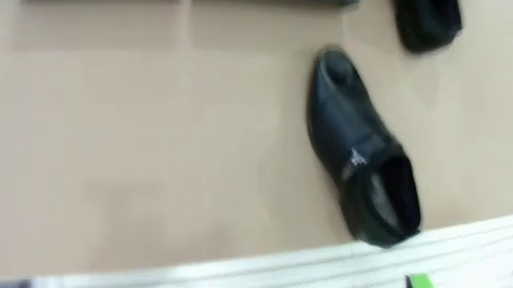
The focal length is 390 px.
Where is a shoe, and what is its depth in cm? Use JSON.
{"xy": [368, 165], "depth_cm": 44.5}
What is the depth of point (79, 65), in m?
0.408
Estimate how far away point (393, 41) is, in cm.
57.5
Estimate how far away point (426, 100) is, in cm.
59.2
